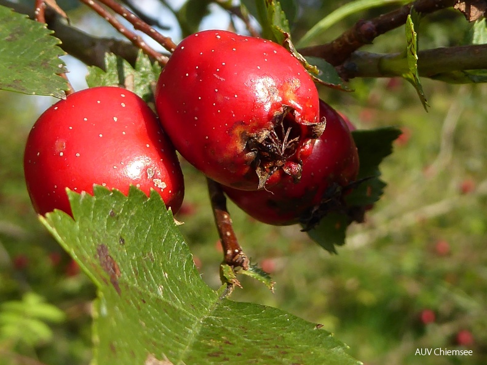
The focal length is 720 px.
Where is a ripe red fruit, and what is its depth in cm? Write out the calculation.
Position in the image: (238, 109)
Edge pixels: (170, 57), (304, 159)
Apparent span = √((304 − 170)² + (159 − 57)²) = 168 px
Real span ≈ 1.3 cm
Distance from the camera = focal length × real span ÷ apparent span = 720 × 1.3 ÷ 168 = 5.6 cm
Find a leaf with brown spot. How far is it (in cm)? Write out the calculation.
Position in the image: (171, 294)
Edge pixels: (43, 217), (358, 362)
Apparent span = √((358 − 43)² + (362 − 217)²) = 347 px
Real span ≈ 2.3 cm
Distance from the camera = focal length × real span ÷ apparent span = 720 × 2.3 ÷ 347 = 4.8 cm
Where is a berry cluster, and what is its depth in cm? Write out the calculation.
Position in the image: (208, 128)
Edge pixels: (29, 141), (348, 131)
Apparent span = √((348 − 29)² + (141 − 131)²) = 319 px
Real span ≈ 2.4 cm
Distance from the camera = focal length × real span ÷ apparent span = 720 × 2.4 ÷ 319 = 5.4 cm
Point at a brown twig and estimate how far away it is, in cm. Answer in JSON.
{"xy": [225, 228], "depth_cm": 5.9}
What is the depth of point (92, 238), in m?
0.05
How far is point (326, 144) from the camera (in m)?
0.06
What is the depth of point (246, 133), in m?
0.05
